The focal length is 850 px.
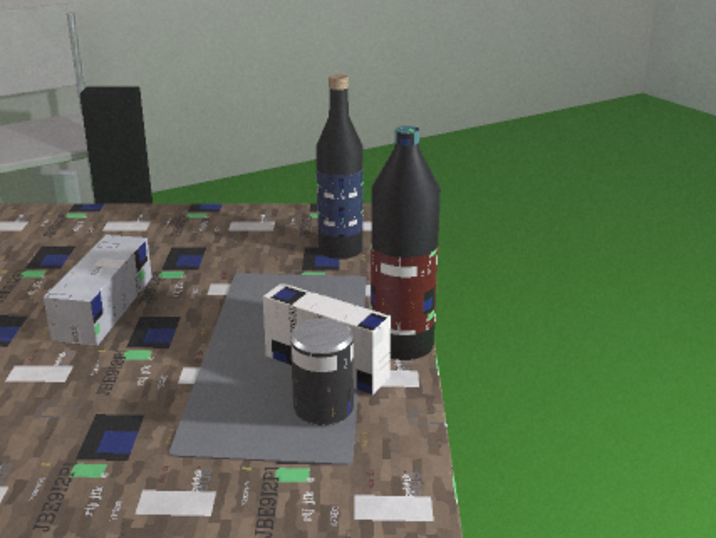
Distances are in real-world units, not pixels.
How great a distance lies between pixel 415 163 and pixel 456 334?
154.4cm

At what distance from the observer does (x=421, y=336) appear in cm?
114.2

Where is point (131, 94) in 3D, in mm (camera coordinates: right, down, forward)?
(-672, -518, 2451)

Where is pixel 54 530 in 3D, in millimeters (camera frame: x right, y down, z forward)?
(-314, 271, 874)

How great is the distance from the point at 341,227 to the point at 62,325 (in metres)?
0.467

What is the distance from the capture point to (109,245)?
1293 mm

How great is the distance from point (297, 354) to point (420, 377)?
0.204m

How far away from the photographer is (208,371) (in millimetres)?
1121

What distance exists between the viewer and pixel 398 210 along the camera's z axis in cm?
105.0

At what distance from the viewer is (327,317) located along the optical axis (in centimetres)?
106.3

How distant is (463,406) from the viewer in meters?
2.235

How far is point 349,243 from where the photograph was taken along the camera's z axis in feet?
4.602

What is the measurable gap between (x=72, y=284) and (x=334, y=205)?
42.9 cm

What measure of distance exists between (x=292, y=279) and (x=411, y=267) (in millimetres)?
312

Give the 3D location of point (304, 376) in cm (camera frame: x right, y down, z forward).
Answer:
(-6.3, 12.5, 99.3)

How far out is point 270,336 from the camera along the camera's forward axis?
113.1cm

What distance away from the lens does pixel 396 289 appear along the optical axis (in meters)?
1.102
